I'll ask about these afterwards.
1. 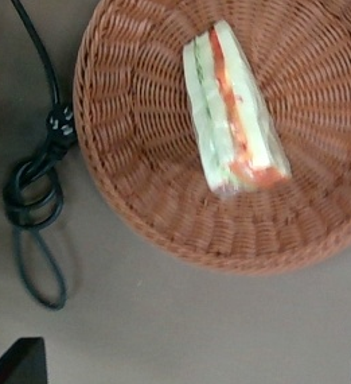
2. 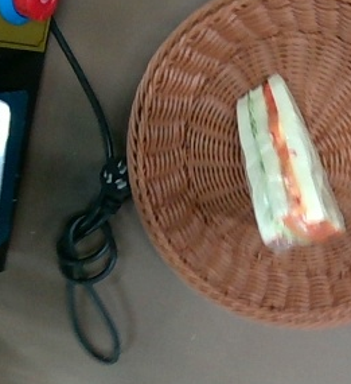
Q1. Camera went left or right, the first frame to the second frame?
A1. left

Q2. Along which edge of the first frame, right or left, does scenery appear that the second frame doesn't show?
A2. right

